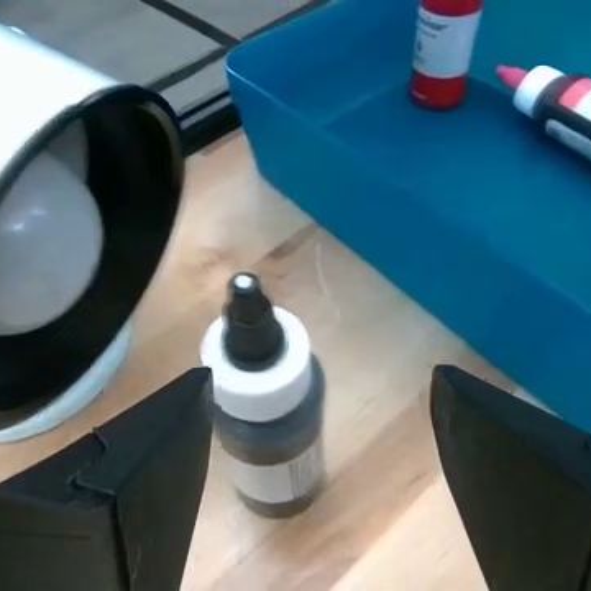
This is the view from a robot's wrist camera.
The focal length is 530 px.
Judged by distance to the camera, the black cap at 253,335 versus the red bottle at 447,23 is closer.
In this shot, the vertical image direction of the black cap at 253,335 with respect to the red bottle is down.
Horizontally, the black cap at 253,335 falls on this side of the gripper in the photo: left
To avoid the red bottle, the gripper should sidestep left.
